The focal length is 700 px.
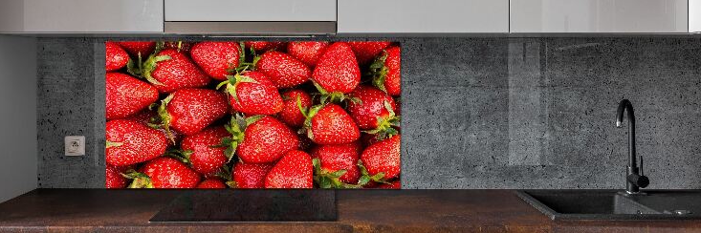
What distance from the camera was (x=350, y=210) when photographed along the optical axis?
1906 mm

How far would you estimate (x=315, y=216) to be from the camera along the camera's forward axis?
1793mm

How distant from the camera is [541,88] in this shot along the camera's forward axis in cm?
233

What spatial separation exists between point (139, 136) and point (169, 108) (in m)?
0.14

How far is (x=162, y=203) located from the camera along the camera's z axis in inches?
80.3

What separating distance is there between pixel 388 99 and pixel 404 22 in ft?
1.30

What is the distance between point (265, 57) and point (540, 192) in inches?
39.1

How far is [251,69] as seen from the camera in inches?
90.2

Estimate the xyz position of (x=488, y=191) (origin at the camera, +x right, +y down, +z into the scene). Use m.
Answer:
(0.45, 0.24, 2.28)

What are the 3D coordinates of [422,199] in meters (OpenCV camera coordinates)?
(0.22, 0.25, 2.12)

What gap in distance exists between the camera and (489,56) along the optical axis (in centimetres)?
232

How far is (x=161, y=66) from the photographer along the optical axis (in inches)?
89.4

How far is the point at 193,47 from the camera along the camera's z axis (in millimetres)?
2289

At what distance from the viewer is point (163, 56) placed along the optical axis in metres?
2.27

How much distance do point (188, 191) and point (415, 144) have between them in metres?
0.76

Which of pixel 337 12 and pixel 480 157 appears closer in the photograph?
pixel 337 12

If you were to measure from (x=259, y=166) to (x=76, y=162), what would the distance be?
0.61 metres

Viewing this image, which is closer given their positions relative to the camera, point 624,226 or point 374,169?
point 624,226

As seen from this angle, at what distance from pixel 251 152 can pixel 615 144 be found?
120 cm

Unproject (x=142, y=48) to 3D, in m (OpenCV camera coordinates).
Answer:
(-0.68, -0.22, 2.27)

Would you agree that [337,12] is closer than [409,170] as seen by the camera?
Yes
